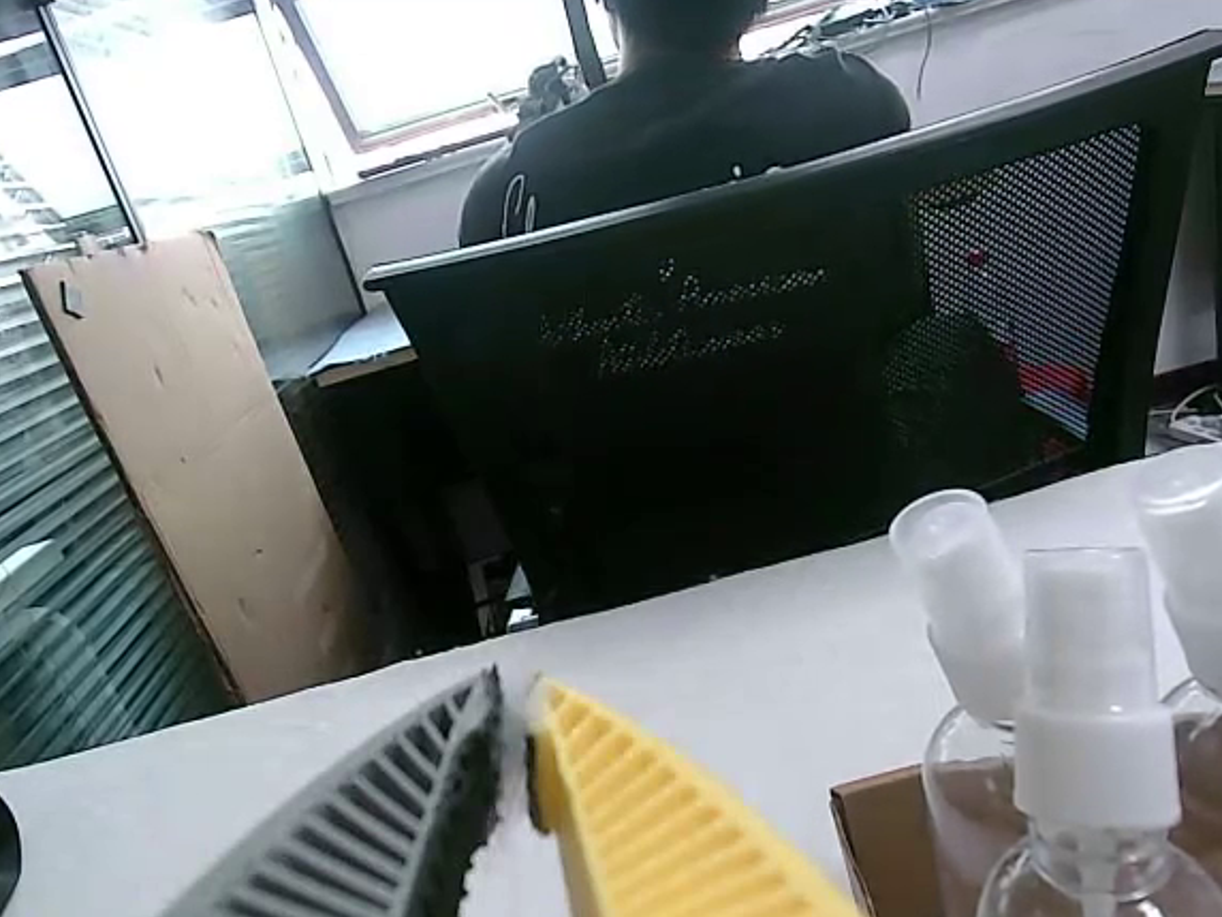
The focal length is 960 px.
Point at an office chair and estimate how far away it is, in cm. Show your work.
Pixel: (808, 349)
Endpoints: (466, 447), (1174, 244)
Span in pixels = sqrt((1174 - 466)^2 + (447 - 244)^2) = 737 px
Actual span: about 44.8 cm
Distance = focal length * actual span / span in pixels = 960 * 44.8 / 737 = 58.4 cm
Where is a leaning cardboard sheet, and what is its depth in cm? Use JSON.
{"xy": [191, 458], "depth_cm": 111.2}
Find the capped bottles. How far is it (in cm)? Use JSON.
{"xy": [1086, 734], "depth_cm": 15.5}
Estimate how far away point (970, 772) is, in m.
0.199
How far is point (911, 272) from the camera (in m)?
0.548
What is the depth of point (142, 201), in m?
1.232
